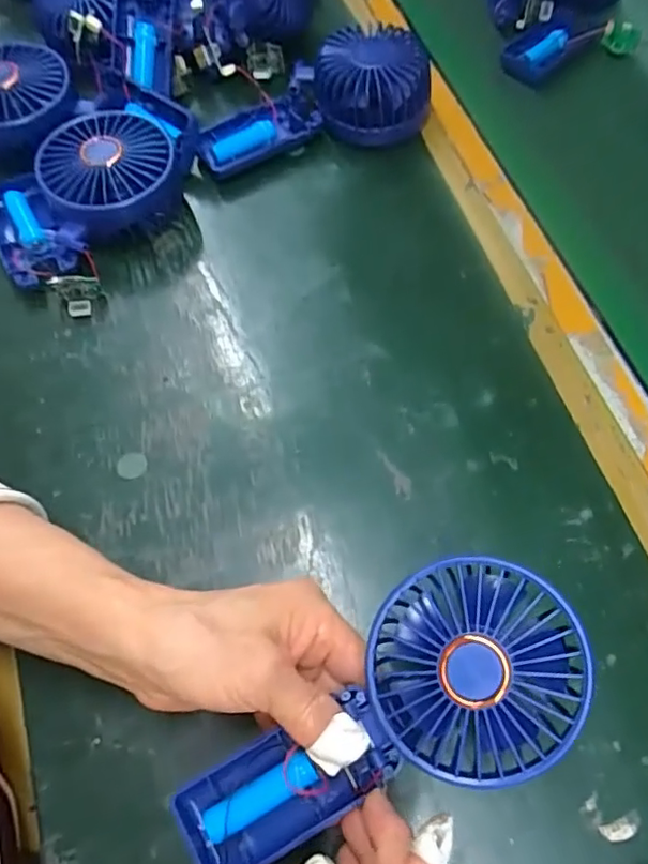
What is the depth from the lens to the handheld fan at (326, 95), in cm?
44.6
